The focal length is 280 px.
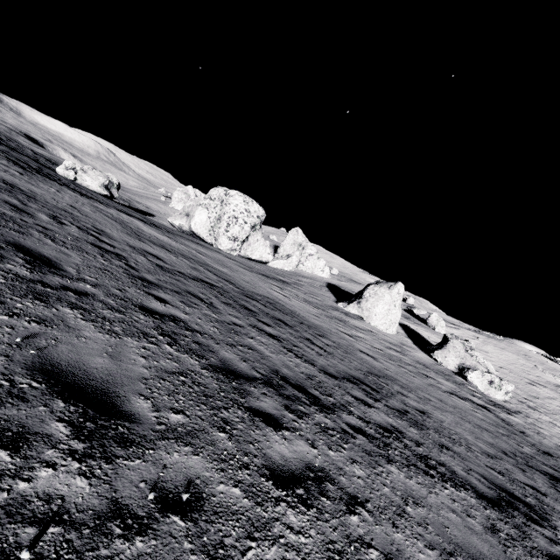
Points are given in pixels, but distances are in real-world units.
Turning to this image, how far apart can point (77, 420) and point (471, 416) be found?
1554cm

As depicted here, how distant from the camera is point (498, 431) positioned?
41.6 feet

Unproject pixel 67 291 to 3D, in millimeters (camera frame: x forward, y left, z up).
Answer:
(4746, 3597, -200)

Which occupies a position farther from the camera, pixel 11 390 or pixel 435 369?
pixel 435 369

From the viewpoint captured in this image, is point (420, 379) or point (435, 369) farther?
point (435, 369)

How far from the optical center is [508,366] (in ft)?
109

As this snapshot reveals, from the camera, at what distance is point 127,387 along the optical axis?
327cm

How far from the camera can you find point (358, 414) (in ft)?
20.9

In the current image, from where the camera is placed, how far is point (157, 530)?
2.01 meters

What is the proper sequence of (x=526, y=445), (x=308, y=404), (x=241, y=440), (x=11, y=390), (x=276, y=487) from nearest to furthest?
(x=11, y=390) < (x=276, y=487) < (x=241, y=440) < (x=308, y=404) < (x=526, y=445)

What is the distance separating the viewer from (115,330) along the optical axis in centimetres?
435

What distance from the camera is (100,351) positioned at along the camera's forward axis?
3.65m

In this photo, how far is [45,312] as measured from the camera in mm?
3830

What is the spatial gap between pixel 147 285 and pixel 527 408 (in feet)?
95.3

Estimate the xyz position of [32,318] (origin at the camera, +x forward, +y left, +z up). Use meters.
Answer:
(3.57, 3.15, -0.50)

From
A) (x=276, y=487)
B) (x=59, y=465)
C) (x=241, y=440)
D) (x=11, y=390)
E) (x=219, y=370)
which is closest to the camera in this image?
(x=59, y=465)

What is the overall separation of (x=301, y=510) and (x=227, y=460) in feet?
2.95

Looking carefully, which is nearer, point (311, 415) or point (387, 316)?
point (311, 415)

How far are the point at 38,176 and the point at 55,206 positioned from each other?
28.8 ft

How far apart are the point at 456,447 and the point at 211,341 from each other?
24.7 ft

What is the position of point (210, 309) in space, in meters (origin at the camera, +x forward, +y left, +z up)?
(8.17, 2.03, -0.86)

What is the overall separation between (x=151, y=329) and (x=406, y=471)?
520 centimetres

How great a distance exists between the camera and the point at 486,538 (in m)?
4.27
